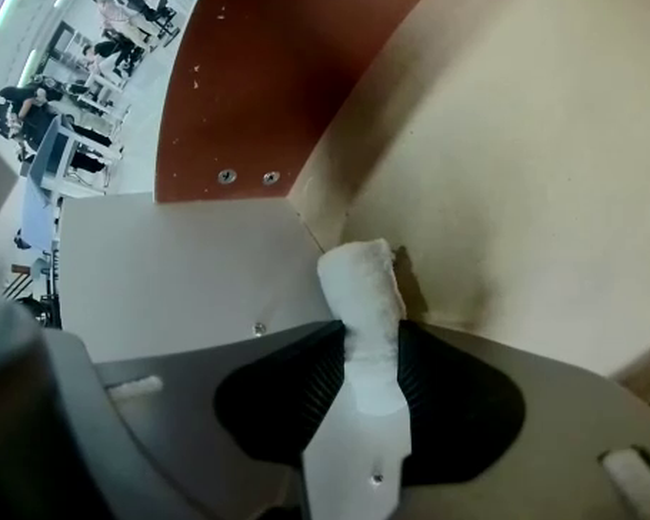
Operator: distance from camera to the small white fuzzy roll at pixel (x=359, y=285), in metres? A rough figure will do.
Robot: Roughly 0.11 m
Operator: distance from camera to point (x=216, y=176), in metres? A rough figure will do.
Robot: Roughly 0.13 m
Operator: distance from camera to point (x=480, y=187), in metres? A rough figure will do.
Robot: Roughly 0.08 m
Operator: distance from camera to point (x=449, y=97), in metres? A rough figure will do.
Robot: Roughly 0.07 m
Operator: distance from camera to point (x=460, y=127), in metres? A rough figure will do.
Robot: Roughly 0.07 m
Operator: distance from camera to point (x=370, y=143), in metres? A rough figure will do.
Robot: Roughly 0.11 m
